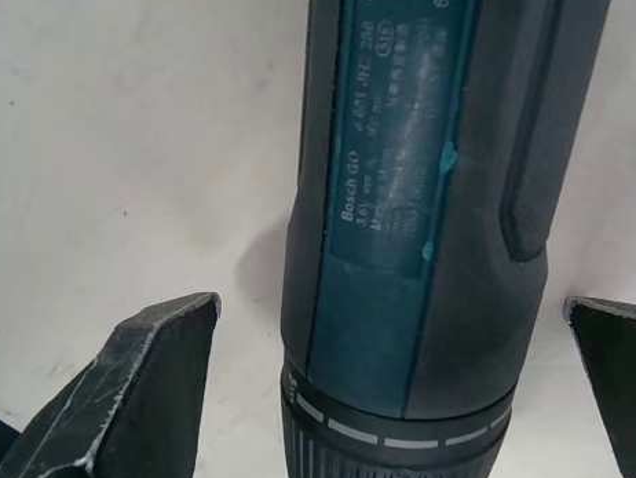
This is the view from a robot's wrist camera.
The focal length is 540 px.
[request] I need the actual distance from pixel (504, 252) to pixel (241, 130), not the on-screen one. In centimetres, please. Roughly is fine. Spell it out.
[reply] five centimetres
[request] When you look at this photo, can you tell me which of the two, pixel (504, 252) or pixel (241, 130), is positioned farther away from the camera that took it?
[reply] pixel (241, 130)
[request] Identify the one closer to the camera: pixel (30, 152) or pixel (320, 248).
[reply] pixel (320, 248)
